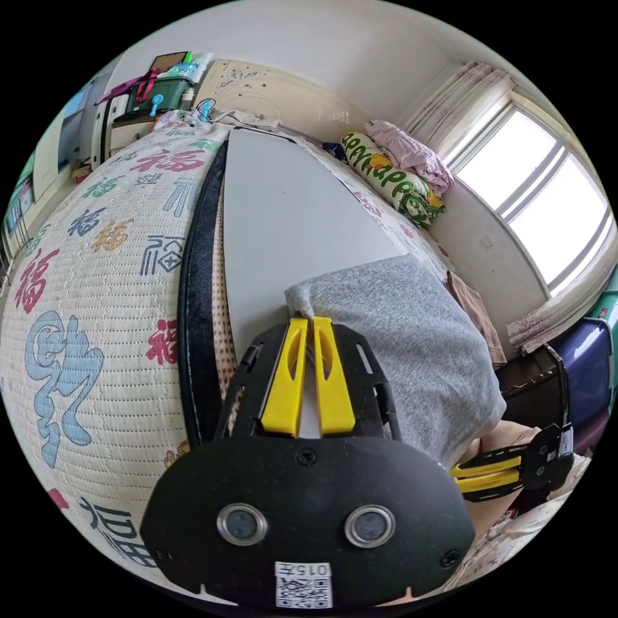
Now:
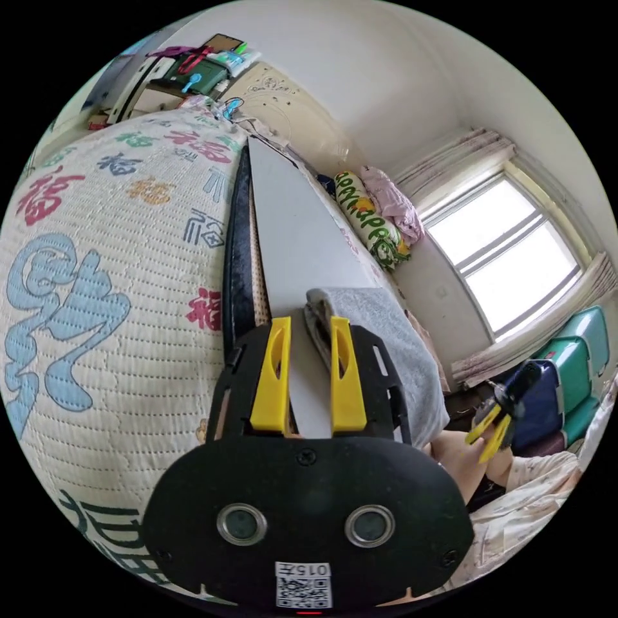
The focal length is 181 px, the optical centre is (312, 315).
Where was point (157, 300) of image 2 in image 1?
[122, 345]
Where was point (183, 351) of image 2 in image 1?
[146, 390]
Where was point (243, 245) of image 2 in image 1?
[202, 255]
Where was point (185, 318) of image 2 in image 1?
[145, 357]
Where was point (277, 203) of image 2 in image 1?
[256, 188]
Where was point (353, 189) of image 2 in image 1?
[362, 148]
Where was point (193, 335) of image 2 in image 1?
[153, 372]
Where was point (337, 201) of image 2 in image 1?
[349, 164]
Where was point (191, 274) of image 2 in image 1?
[151, 308]
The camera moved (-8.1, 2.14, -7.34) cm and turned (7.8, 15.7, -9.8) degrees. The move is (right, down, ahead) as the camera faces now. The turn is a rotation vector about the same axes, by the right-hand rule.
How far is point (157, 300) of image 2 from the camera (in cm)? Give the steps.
Match in image 1: (122, 345)
Lens distortion: too large to triangulate
Estimated depth: about 13.4 cm
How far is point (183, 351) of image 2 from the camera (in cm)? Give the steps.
Match in image 1: (146, 390)
Lens distortion: too large to triangulate
Estimated depth: about 13.7 cm
